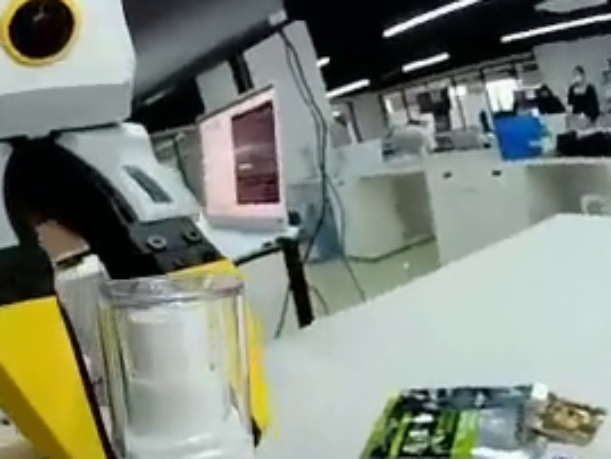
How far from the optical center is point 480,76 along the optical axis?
5.545 m

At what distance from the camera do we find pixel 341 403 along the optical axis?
473 millimetres

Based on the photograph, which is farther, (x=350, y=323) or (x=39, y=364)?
(x=350, y=323)

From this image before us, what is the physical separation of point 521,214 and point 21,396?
2.798 meters

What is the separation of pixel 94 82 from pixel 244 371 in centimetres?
12.1

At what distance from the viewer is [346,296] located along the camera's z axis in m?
3.220

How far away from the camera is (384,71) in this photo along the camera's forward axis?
18.610 ft

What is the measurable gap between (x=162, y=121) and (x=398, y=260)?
2.998 m

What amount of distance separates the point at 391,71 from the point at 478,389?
571.7 centimetres

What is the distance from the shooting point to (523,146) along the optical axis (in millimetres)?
2635

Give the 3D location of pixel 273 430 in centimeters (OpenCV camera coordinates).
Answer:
(-2.7, 19.6, 44.3)

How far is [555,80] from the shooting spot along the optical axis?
201.45 inches

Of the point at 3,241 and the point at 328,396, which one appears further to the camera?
the point at 328,396

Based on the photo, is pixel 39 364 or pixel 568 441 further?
pixel 568 441

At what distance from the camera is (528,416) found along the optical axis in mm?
367

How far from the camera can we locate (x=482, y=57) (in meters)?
5.494

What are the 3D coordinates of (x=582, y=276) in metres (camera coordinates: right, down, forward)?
(0.449, 0.050, 0.678)
